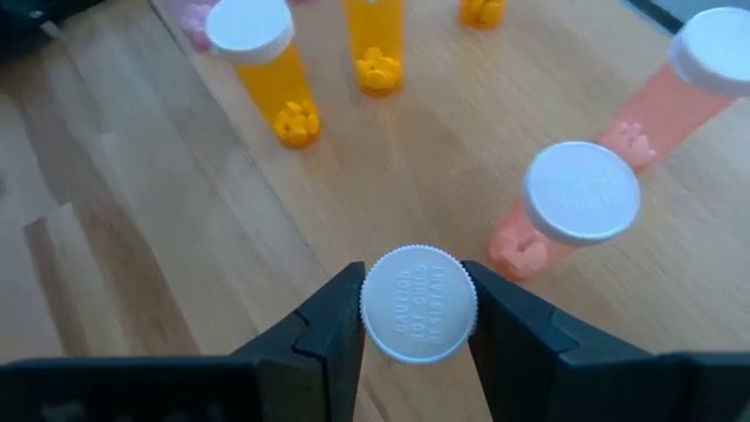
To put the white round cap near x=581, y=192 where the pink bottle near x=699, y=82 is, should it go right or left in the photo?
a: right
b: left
a
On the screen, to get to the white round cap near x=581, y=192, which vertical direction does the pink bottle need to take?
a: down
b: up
a
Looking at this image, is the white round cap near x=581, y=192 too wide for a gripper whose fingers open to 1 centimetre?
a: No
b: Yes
b
